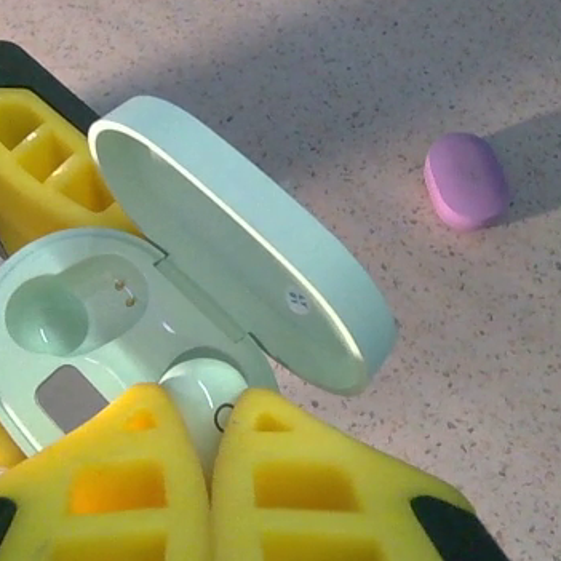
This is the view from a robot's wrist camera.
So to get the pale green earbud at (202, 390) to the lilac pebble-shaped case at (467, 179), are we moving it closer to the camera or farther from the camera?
farther
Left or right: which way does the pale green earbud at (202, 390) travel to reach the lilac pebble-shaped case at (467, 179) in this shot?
right
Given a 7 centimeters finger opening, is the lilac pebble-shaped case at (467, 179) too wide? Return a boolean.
False
